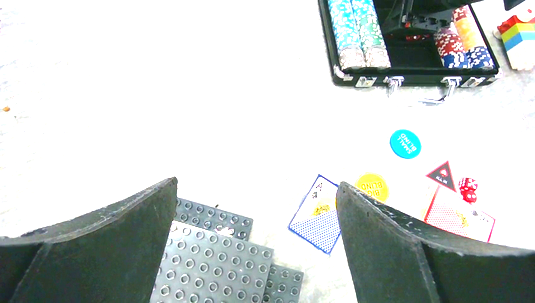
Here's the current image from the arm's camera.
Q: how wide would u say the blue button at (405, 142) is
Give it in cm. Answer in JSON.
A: {"answer_cm": 5.2}
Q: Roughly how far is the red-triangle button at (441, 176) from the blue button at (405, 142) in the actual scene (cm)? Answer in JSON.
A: {"answer_cm": 7.2}
